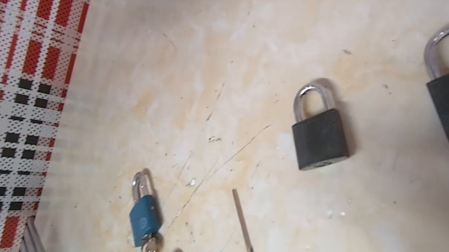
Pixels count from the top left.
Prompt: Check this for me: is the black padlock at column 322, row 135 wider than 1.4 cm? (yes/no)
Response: Yes.

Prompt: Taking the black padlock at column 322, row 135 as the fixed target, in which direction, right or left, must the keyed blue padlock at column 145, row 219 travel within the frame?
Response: Right.

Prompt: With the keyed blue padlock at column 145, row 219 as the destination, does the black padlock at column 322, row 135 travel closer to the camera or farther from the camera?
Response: Farther.

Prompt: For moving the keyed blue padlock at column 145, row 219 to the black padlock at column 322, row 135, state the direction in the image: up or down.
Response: Up.

